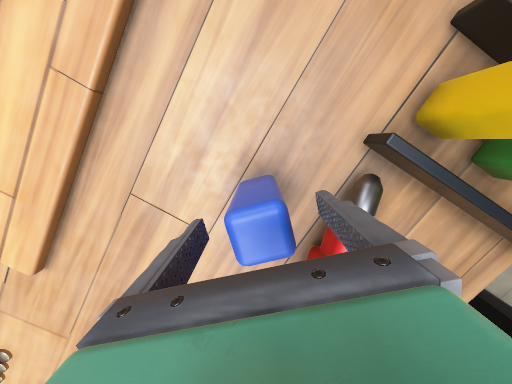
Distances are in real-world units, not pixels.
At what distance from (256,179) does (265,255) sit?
0.114m

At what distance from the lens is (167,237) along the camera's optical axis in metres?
0.297

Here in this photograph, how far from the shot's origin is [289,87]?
238 mm

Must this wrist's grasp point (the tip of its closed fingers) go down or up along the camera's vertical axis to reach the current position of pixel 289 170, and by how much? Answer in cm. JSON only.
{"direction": "up", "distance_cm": 5.4}

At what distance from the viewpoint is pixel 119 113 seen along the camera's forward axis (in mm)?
249

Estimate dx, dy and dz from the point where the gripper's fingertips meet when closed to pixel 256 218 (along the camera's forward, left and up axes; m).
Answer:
(-0.038, 0.004, 0.003)

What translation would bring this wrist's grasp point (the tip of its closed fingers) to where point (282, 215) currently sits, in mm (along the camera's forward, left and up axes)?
(-38, -16, 6)

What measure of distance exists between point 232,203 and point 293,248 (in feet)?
0.215

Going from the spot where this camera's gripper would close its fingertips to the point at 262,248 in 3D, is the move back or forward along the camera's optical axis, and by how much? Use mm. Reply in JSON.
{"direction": "back", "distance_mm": 32}

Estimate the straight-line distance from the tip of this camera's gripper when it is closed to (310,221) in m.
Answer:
0.130

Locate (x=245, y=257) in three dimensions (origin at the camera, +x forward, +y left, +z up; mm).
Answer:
(155, 9, -54)

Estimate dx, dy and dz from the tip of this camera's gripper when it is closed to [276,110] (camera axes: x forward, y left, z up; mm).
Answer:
(61, -23, 130)

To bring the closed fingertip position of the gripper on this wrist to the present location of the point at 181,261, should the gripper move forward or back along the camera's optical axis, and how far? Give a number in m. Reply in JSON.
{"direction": "back", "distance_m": 0.053}

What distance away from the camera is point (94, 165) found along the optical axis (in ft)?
0.880

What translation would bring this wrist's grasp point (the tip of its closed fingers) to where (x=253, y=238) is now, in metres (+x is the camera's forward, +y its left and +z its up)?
(-0.034, 0.006, -0.013)

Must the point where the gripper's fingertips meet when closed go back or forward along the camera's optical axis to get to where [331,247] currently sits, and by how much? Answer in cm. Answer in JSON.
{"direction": "forward", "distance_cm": 5.1}

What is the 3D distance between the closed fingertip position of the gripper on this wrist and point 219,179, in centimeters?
11.1

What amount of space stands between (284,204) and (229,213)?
0.146 ft

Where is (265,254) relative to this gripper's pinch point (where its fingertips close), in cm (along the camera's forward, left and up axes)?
(-3.0, -0.4, -2.7)

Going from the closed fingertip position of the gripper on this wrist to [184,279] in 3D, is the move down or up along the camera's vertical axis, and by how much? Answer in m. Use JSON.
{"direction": "down", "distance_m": 0.036}
